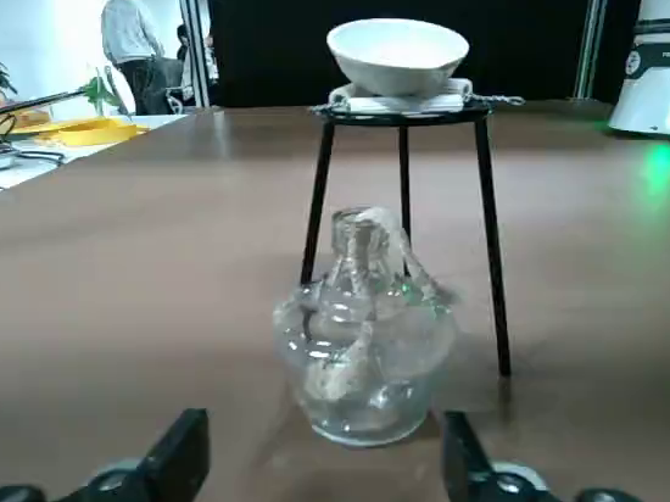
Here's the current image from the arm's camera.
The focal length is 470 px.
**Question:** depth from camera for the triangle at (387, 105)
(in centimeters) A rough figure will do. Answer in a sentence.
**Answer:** Relative to the camera, the triangle at (387, 105) sits at a depth of 21 cm.

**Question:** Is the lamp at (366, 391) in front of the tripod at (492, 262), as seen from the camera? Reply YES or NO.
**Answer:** YES.

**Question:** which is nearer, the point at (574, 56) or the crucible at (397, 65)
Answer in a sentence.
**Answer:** Comparing the point at (574, 56) with the crucible at (397, 65), the nearer to the camera is the crucible at (397, 65).

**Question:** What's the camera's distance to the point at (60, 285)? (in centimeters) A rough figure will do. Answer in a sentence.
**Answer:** Relative to the camera, the point at (60, 285) sits at a depth of 35 cm.

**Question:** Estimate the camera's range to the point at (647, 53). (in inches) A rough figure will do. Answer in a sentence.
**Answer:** The distance from the camera to the point at (647, 53) is 30 in.

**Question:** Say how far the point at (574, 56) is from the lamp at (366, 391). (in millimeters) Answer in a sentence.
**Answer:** The Euclidean distance from the point at (574, 56) to the lamp at (366, 391) measures 1458 mm.

